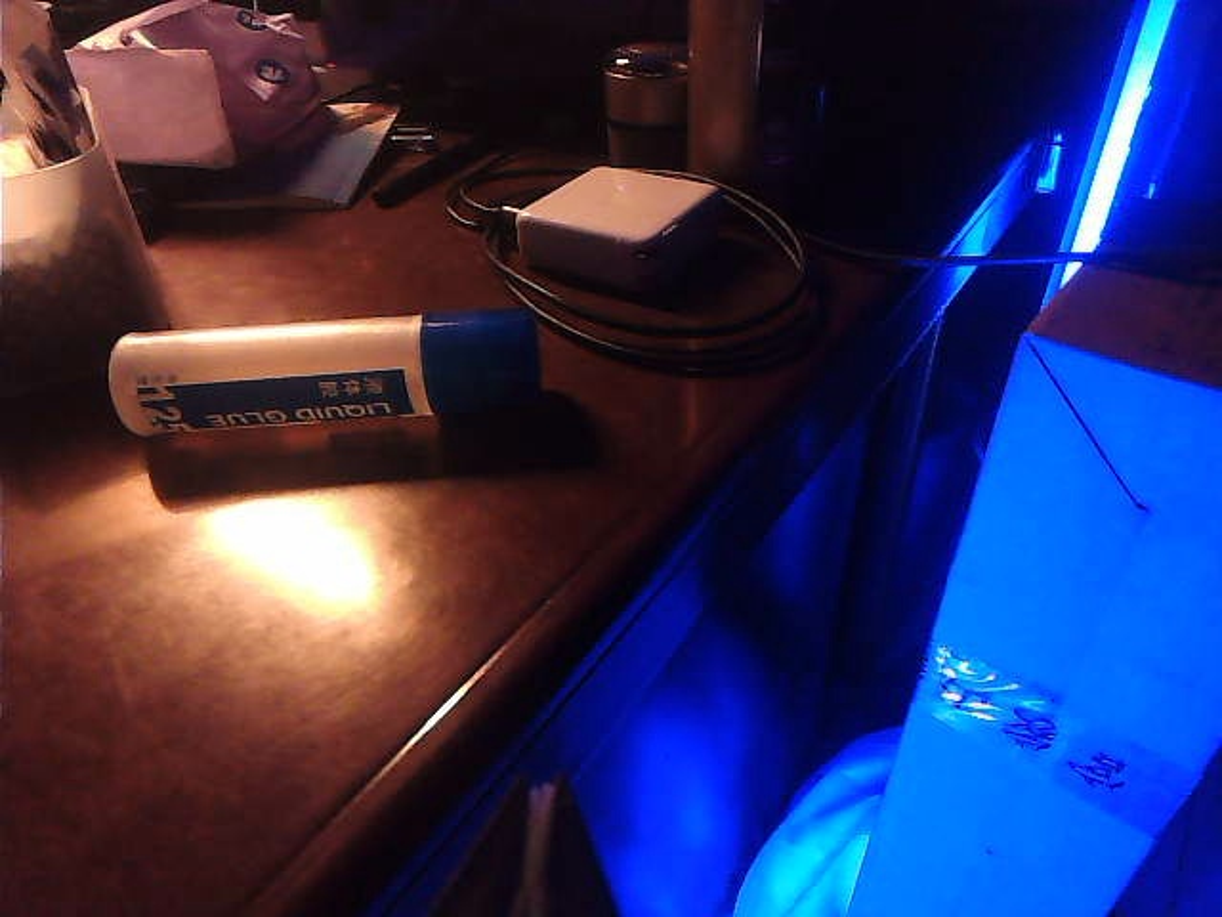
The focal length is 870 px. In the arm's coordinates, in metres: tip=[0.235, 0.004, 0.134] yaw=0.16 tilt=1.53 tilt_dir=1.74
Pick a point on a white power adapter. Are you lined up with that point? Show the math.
White power adapter: at (621, 224)
Where the gripper would land if lowered vertically: below the picture
Gap right in the picture ≈ -0.002 m
Gap up in the picture ≈ 0.342 m
Picture right, in the arm's axes = (cos(yaw), sin(yaw)) = (cos(0.16), sin(0.16)) = (0.987, 0.159)
Picture up, in the arm's axes = (-sin(yaw), cos(yaw)) = (-0.159, 0.987)
Move = gap right · picture right + gap up · picture up = -0.002 · (0.987, 0.159) + 0.342 · (-0.159, 0.987) = (-0.056, 0.337) m
Goal = tip + move = (0.235, 0.004) + (-0.056, 0.337) = (0.179, 0.341) m
Distance to move = √((-0.056)² + 0.337²) = 0.342 m
Lined up (within 0.02 m)? 0.342 ≥ 0.02, so no
